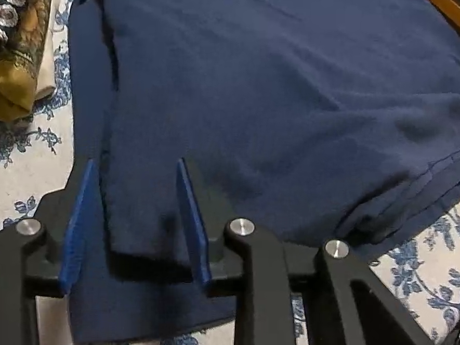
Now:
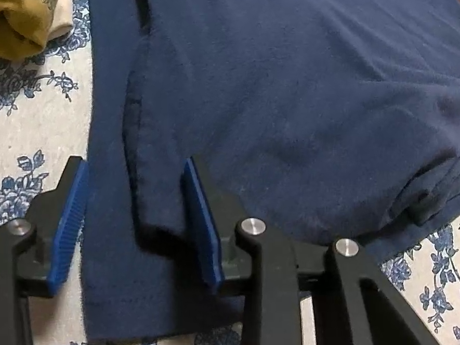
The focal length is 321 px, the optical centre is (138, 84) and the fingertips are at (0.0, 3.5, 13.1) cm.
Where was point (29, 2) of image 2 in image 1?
[15, 74]
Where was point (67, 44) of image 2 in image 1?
[52, 103]
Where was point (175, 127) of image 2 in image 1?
[142, 170]
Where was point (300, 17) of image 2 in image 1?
[259, 58]
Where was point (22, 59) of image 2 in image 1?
[13, 120]
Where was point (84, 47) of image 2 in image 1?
[66, 105]
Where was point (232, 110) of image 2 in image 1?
[191, 151]
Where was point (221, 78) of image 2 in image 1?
[183, 124]
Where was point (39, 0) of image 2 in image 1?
[23, 71]
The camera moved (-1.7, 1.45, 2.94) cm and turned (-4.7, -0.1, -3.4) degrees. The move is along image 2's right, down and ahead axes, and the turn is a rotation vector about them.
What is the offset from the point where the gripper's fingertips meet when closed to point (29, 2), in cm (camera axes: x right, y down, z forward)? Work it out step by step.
Same point in image 1: (15, 74)
Lens distortion: too large to triangulate
Depth ≈ 13.9 cm
Right of the camera ≈ -5.0 cm
Down from the camera ≈ -3.8 cm
Offset = (right, down, depth) - fingertips = (-5.0, -3.8, 13.9) - (0.0, 3.5, 13.1) = (-5.0, -7.3, 0.8) cm
If I closed now, would that point be between the fingertips? no
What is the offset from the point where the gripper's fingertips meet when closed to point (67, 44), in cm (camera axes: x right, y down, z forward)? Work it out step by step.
Same point in image 1: (52, 103)
Lens distortion: small
Without the rotation = (52, 103) rotated by (4.7, 0.1, 3.4) degrees = (52, 72)
Disparity in y = 72 - 44 = 28 px
Pixels from centre = 72 - 84 = -12 px
Depth = (focal length × move down - pixels from centre × move ahead) / disparity = (321 × 1.45 - (-12) × 2.94) / 28 = (465.45 - (-35.28)) / 28 = 500.73 / 28 = 17.9 cm
Right of the camera = (x - centre x) × depth / focal length = (67 - 138) × 17.9 / 321 = -4.0 cm
Down from the camera = (y - centre y) × depth / focal length = (44 - 84) × 17.9 / 321 = -2.2 cm
Offset = (right, down, depth) - fingertips = (-4.0, -2.2, 17.9) - (0.0, 3.5, 13.1) = (-4.0, -5.7, 4.8) cm
If I closed now, would that point be between the fingertips? no
